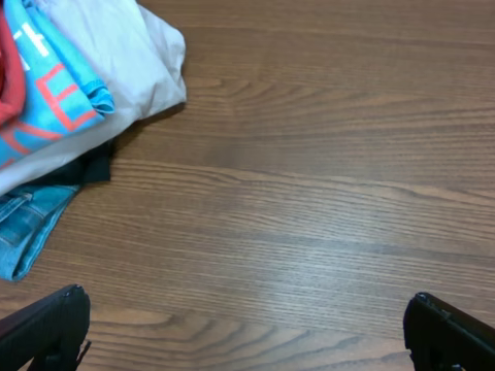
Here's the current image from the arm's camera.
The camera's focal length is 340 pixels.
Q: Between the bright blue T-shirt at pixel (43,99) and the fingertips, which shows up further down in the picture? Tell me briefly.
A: The fingertips are further down in the picture.
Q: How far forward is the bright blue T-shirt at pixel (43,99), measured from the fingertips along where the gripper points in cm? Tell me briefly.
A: Looks like 21.5 cm.
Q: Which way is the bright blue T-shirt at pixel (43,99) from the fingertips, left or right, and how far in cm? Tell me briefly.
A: About 17.5 cm left, I think.
